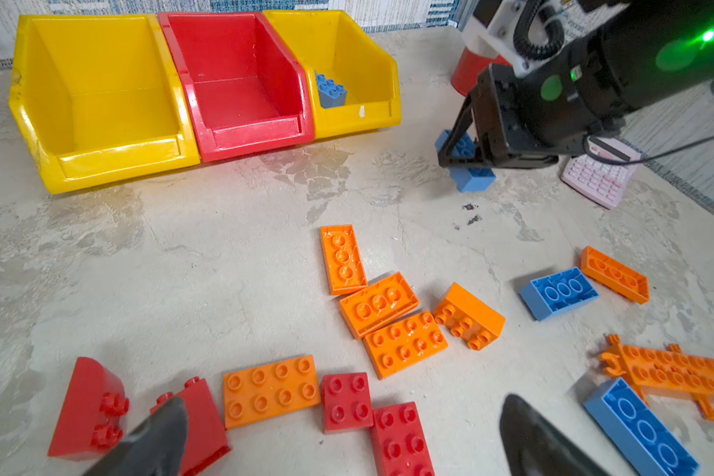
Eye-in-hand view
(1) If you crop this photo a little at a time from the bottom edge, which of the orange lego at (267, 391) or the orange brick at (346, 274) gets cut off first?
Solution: the orange lego
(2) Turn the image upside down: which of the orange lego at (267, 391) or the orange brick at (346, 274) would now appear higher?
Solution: the orange lego
